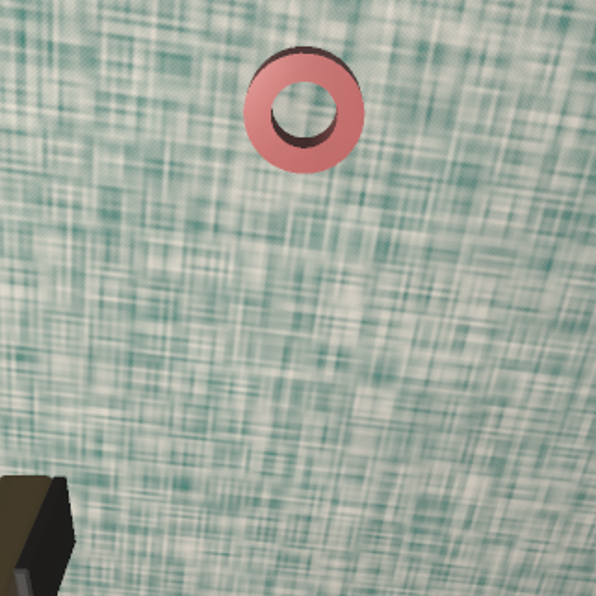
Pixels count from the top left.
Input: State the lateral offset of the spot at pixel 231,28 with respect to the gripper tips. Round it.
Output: 2 inches to the left
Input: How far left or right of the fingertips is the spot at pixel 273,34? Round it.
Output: 1 inch to the left
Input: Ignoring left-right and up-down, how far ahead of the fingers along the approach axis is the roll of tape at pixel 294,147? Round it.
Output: 11 inches
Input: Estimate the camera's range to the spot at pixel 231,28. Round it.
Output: 16 inches
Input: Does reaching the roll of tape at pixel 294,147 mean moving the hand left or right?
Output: left
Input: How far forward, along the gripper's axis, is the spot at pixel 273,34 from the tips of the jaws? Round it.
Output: 12 inches
